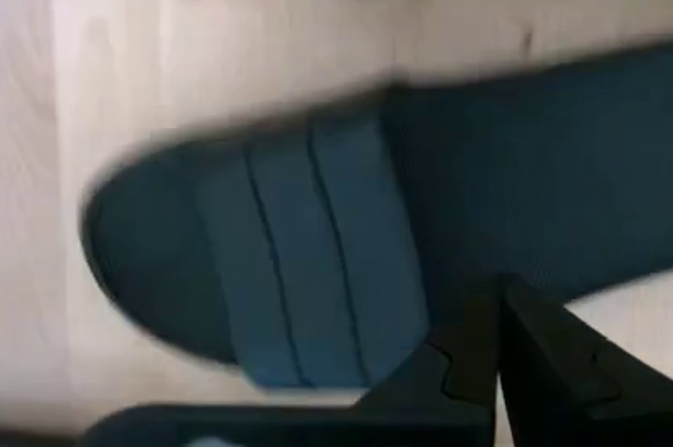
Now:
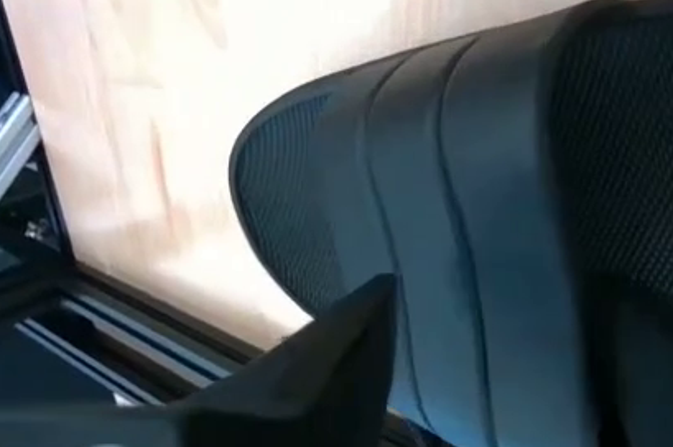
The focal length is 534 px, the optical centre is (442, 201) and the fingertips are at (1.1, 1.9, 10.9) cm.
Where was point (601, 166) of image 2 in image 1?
[414, 167]
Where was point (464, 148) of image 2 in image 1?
[334, 164]
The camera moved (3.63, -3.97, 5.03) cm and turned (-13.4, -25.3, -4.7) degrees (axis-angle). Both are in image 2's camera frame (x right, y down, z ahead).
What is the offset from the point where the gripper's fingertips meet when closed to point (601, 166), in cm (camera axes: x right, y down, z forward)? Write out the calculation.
Same point in image 1: (414, 167)
Lens distortion: small
With the camera's turn undone = (414, 167) rotated by (13.4, 25.3, 4.7) degrees = (676, 35)
Shift in y = 35 − 166 = -131 px
Pixels from centre = 35 − 201 = -166 px
Depth = (focal length × move down − pixels from centre × move ahead) / shift = (534 × (-3.97) − (-166) × 5.03) / (-131) = (-2119.98 − (-834.98)) / (-131) = -1285 / (-131) = 9.8 cm
Right of the camera = (x − centre x) × depth / focal length = (601 − 442) × 9.8 / 534 = 2.9 cm
Down from the camera = (y − centre y) × depth / focal length = (166 − 201) × 9.8 / 534 = -0.6 cm
From the fingertips = (right, down, depth) − fingertips = (2.9, -0.6, 9.8) − (1.1, 1.9, 10.9) = (1.8, -2.5, -1.1) cm
Between the fingers? no
